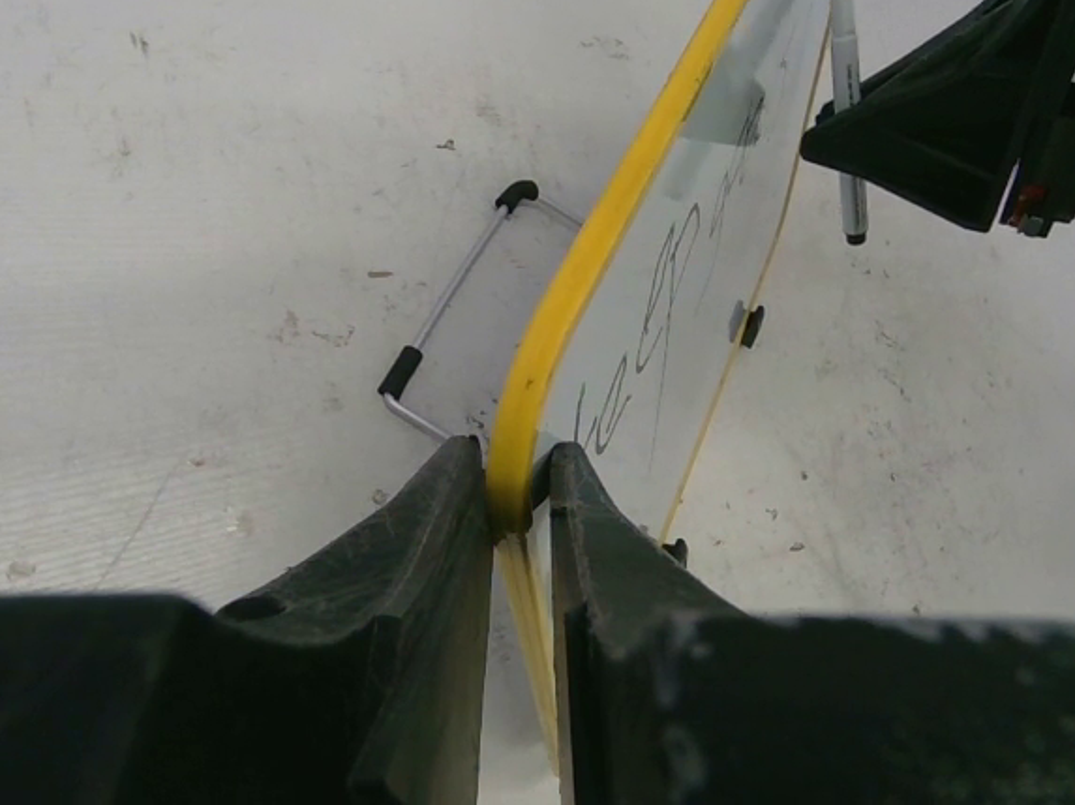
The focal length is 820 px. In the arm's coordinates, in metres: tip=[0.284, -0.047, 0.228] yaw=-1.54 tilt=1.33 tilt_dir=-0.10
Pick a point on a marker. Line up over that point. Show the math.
Marker: pixel (854, 214)
Going straight down, the gripper lands at: (515, 456)
Gap right in the image ~ 0.196 m
Gap up in the image ~ 0.159 m
Image right, in the arm's axes = (cos(yaw), sin(yaw)) = (cos(-1.54), sin(-1.54)) = (0.031, -1.000)
Image up, in the arm's axes = (-sin(yaw), cos(yaw)) = (1.000, 0.031)
Move = gap right * image right + gap up * image up = 0.196 * (0.031, -1.000) + 0.159 * (1.000, 0.031) = (0.165, -0.191) m
Target = tip + move = (0.284, -0.047) + (0.165, -0.191) = (0.449, -0.238) m
Distance to move = sqrt(0.165**2 + (-0.191)**2) = 0.252 m
Lined up before moving (within 0.02 m)? 0.252 >= 0.02, so no
